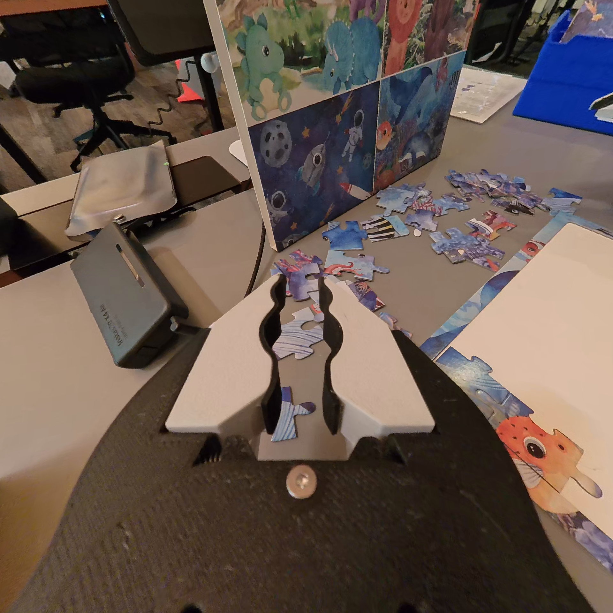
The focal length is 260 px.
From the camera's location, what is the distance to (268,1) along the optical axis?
0.509ft

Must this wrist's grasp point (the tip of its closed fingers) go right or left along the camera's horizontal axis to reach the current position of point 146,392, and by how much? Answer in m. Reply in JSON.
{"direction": "left", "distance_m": 0.045}

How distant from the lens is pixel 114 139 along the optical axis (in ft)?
5.27

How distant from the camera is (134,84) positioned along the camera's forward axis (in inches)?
103.80

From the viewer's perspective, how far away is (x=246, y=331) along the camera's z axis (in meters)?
0.10

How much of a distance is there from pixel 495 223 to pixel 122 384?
39.1 cm

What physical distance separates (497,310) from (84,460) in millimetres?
324

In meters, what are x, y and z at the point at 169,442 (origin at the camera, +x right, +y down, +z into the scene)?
(-0.032, 0.032, 0.060)

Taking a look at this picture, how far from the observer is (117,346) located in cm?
18.1

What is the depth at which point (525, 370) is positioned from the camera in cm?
19.2

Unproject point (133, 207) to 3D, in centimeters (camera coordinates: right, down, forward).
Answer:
(-18.3, -10.5, 27.3)

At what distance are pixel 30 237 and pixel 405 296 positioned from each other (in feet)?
1.30

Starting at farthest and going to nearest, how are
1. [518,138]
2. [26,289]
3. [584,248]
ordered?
[518,138] → [584,248] → [26,289]

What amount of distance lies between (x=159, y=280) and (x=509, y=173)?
44.4 cm

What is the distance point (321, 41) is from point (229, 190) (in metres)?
0.19

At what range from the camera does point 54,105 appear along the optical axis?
230.7cm

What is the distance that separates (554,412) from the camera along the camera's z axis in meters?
0.17

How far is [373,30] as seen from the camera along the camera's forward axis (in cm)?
20.9

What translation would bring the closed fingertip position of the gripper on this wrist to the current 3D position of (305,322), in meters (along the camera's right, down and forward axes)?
(-0.001, 0.028, 0.064)

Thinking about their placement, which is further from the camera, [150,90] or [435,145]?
[150,90]

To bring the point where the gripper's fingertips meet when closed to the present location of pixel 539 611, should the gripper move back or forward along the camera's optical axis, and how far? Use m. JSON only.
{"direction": "back", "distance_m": 0.116}

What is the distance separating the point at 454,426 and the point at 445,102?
40.3cm

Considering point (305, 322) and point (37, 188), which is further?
point (37, 188)

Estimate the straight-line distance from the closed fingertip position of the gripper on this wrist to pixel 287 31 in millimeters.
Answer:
168

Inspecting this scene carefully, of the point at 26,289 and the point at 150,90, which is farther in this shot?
the point at 150,90

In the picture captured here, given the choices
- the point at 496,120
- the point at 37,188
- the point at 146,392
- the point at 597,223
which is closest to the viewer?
the point at 146,392

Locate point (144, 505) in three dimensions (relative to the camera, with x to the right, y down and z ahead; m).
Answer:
(-0.030, 0.036, 0.047)
